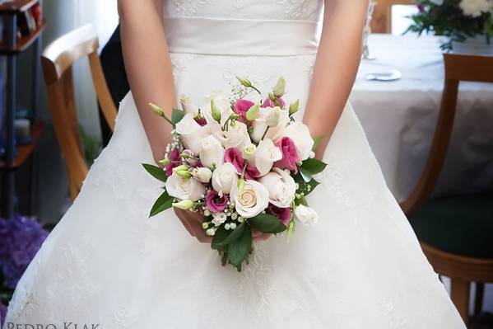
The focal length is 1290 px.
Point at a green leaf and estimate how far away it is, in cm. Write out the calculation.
Location: (240, 248)
Endpoints: (233, 265), (248, 227)
Size in the image = √((248 − 233)² + (265 − 227)²) = 41 px
Real size ≈ 6.6 cm
Depth = focal length × real size ÷ size in the image = 1290 × 6.6 ÷ 41 = 207.7 cm
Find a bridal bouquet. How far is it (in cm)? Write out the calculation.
Location: (239, 166)
Endpoints: (220, 96), (247, 262)
Size in the image = √((247 − 220)² + (262 − 96)²) = 168 px
Real size ≈ 27.1 cm
Depth = focal length × real size ÷ size in the image = 1290 × 27.1 ÷ 168 = 208.1 cm
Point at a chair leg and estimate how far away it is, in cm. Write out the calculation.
Location: (461, 297)
Endpoints: (458, 279), (467, 324)
Size in the image = √((467 − 458)² + (324 − 279)²) = 46 px
Real size ≈ 11.7 cm
Depth = focal length × real size ÷ size in the image = 1290 × 11.7 ÷ 46 = 328.1 cm
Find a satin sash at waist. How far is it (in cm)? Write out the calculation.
Location: (241, 35)
Endpoints: (165, 32), (317, 40)
Size in the image = √((317 − 165)² + (40 − 32)²) = 152 px
Real size ≈ 28.9 cm
Depth = focal length × real size ÷ size in the image = 1290 × 28.9 ÷ 152 = 245.3 cm
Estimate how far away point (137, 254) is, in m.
2.286
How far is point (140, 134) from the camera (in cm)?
243.2
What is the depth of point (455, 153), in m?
3.481
